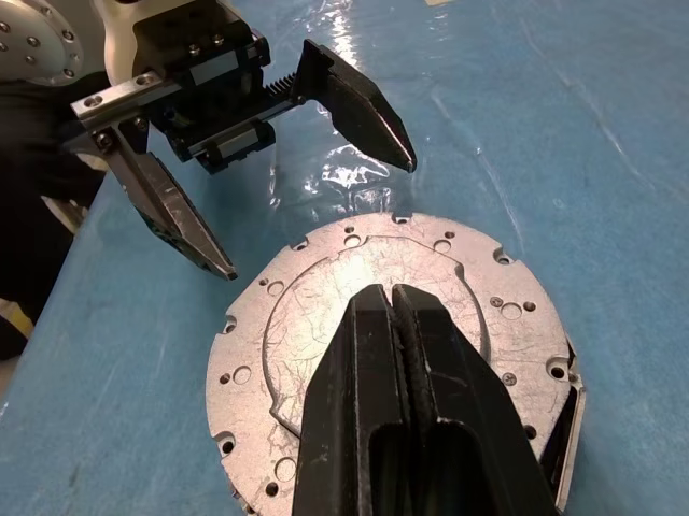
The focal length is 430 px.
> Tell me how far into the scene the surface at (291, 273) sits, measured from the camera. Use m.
0.128 m
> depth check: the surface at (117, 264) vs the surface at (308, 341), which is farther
the surface at (117, 264)
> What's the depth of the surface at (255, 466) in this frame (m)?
0.097 m
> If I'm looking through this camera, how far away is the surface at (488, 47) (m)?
0.281 m
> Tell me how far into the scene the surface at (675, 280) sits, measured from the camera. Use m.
0.146 m
